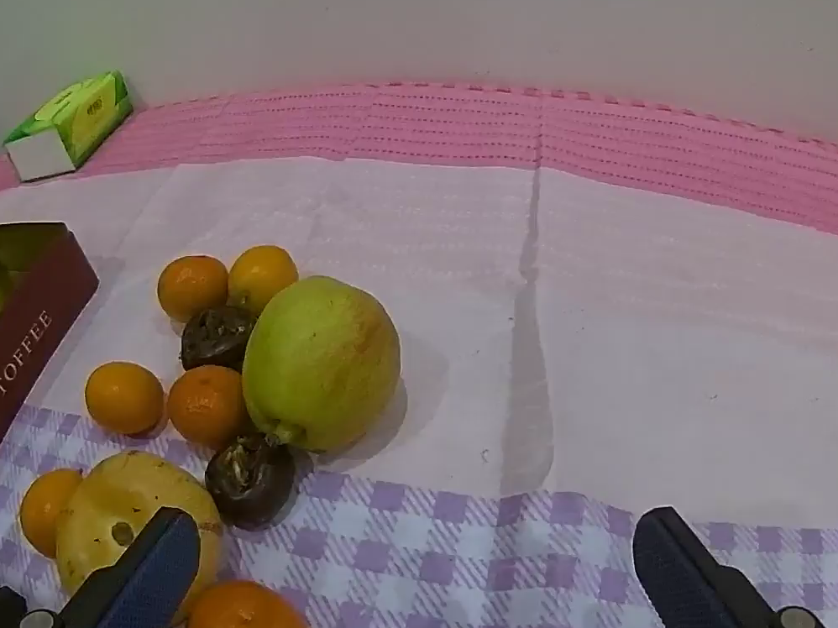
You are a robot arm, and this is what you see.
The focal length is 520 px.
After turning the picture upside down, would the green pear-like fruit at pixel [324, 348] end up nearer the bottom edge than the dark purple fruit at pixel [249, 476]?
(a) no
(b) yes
b
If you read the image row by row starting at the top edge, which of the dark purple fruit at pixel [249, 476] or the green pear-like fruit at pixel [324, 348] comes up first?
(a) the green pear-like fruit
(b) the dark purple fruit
a
